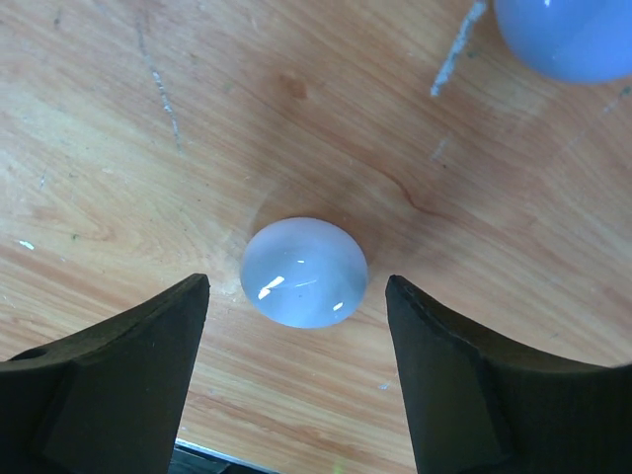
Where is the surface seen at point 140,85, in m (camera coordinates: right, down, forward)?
(-0.055, -0.047, 0.121)

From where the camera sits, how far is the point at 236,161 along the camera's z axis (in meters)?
0.135

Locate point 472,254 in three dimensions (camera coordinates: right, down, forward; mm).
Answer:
(62, 8, 150)

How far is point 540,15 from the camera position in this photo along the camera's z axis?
85 millimetres

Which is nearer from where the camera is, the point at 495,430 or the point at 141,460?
the point at 495,430

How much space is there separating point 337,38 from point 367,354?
14.7cm

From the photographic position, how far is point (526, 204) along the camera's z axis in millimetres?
135

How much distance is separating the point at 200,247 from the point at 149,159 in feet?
0.137

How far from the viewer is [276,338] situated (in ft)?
0.634

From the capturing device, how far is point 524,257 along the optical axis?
14.8 centimetres

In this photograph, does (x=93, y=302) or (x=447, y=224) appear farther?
(x=93, y=302)

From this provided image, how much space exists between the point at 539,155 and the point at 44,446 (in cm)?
14.6

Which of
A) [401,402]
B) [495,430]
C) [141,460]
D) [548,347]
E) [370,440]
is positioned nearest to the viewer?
[495,430]

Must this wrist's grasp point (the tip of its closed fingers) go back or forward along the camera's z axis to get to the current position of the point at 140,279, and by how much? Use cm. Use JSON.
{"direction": "forward", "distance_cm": 2.7}

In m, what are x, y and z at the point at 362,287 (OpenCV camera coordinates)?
(0.019, 0.020, 0.147)

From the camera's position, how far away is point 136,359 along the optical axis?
0.299ft

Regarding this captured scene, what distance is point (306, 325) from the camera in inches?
5.84

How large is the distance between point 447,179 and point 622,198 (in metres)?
0.060

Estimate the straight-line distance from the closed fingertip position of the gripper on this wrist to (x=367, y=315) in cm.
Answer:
4.6

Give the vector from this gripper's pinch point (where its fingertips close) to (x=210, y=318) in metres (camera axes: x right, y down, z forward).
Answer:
(-0.044, 0.022, 0.040)

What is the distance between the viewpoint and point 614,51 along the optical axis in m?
0.085

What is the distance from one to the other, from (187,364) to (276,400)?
0.387ft

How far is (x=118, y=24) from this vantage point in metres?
0.110

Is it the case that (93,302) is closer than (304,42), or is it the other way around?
(304,42)

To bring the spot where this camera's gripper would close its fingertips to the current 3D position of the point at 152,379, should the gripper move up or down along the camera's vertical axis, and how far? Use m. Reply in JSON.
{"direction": "down", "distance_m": 0.019}

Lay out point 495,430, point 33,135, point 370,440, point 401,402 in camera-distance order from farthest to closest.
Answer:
1. point 370,440
2. point 401,402
3. point 33,135
4. point 495,430

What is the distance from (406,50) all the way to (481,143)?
1.52 inches
